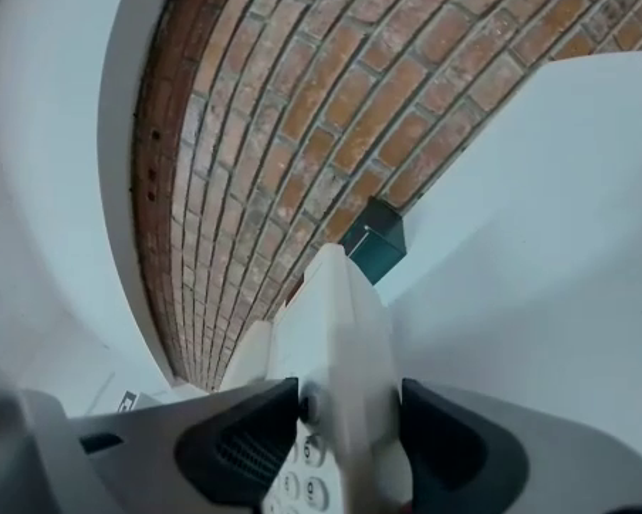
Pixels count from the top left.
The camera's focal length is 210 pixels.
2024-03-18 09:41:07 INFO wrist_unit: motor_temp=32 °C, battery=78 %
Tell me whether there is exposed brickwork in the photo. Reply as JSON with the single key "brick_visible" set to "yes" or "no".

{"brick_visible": "yes"}

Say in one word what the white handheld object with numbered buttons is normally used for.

Calling

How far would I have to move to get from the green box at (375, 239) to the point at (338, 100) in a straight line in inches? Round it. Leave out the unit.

10

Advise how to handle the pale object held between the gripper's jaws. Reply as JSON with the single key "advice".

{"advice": "Grip it firmly but gently by its sides, avoid pressing the buttons, and don't drop it."}

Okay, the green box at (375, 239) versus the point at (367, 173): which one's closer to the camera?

green box at (375, 239)

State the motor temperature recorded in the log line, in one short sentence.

The motor temperature was 32 °C.

